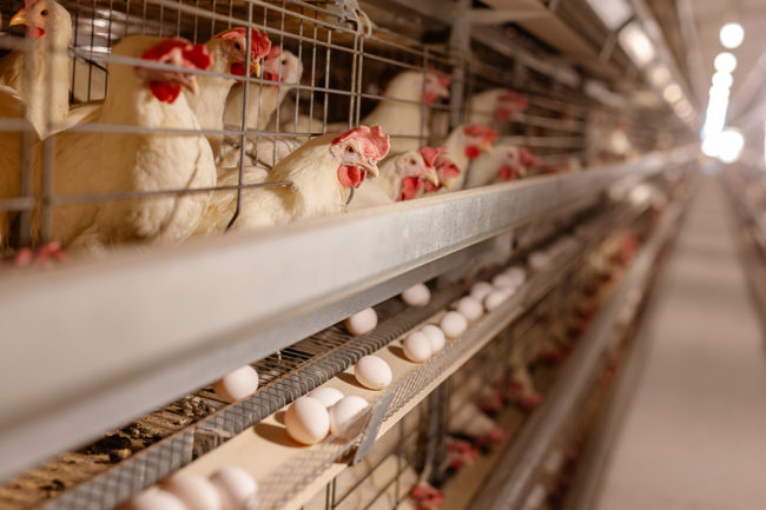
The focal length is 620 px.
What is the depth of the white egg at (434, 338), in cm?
133.3
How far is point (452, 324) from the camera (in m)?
1.464
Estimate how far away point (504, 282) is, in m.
1.956
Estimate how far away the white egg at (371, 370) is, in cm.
108.9
